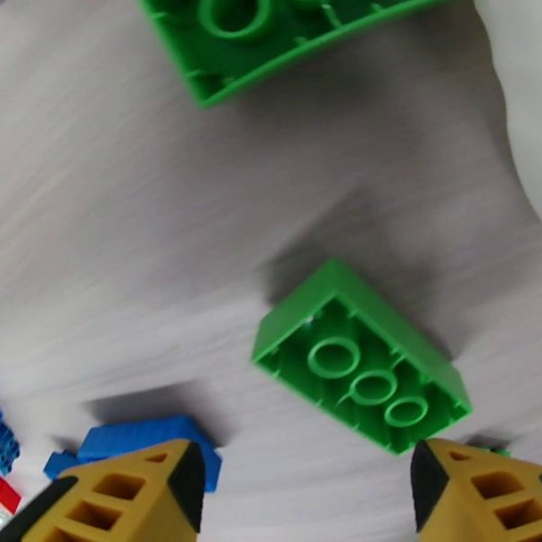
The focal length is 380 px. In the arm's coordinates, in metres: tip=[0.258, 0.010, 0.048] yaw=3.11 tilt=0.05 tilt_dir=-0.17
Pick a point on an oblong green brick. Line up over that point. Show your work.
Oblong green brick: at (362, 370)
Spot straight below the gripper: (323, 423)
Gap right in the image ~ 0.010 m
Gap up in the image ~ 0.019 m
Image right, in the arm's axes = (cos(yaw), sin(yaw)) = (cos(3.11), sin(3.11)) = (-1.000, 0.032)
Image up, in the arm's axes = (-sin(yaw), cos(yaw)) = (-0.032, -1.000)
Move = gap right * image right + gap up * image up = 0.010 * (-1.000, 0.032) + 0.019 * (-0.032, -1.000) = (-0.011, -0.019) m
Target = tip + move = (0.258, 0.010) + (-0.011, -0.019) = (0.247, -0.009) m
Length of the move = sqrt((-0.011)**2 + (-0.019)**2) = 0.022 m
Lined up before moving (within 0.02 m)? 0.022 >= 0.02, so no
